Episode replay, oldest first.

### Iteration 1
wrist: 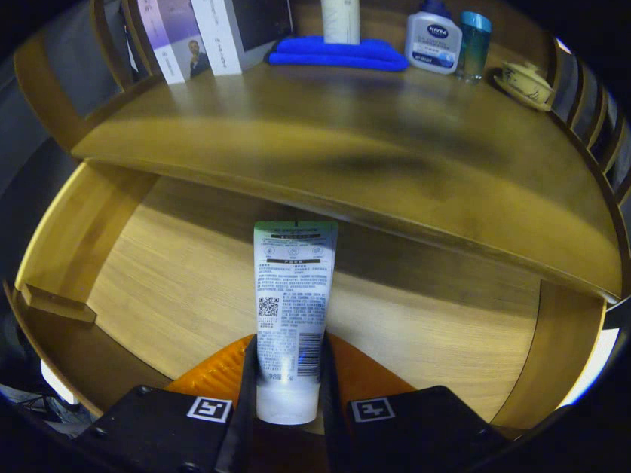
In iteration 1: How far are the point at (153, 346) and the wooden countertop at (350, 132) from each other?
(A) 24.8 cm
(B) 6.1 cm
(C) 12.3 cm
(A) 24.8 cm

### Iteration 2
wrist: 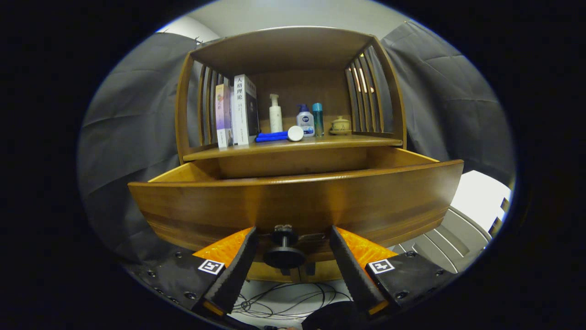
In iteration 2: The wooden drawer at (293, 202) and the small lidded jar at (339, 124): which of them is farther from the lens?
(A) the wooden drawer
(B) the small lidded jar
(B) the small lidded jar
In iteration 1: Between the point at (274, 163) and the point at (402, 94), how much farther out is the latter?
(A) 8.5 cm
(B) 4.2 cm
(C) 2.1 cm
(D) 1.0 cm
(B) 4.2 cm
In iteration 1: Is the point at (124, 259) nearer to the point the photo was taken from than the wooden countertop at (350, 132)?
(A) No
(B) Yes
(A) No
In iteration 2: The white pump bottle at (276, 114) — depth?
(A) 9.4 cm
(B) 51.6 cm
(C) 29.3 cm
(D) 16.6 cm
(B) 51.6 cm
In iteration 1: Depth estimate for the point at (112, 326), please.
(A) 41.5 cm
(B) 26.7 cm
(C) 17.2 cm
(C) 17.2 cm
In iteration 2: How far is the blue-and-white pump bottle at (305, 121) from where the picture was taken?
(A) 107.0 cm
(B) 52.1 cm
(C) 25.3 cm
(B) 52.1 cm
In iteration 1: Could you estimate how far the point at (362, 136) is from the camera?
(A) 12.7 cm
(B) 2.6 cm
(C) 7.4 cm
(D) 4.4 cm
(A) 12.7 cm
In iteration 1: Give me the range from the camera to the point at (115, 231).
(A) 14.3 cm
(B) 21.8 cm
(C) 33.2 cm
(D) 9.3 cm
(B) 21.8 cm
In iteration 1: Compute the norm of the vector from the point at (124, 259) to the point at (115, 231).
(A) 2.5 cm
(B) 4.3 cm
(B) 4.3 cm
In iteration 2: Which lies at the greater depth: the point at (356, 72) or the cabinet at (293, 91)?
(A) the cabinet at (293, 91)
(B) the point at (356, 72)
(A) the cabinet at (293, 91)
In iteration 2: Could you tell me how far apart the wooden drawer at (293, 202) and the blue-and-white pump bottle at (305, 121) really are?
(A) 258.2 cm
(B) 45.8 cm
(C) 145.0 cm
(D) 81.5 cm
(B) 45.8 cm
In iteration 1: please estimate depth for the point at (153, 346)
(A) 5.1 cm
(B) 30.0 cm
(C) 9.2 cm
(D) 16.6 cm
(D) 16.6 cm
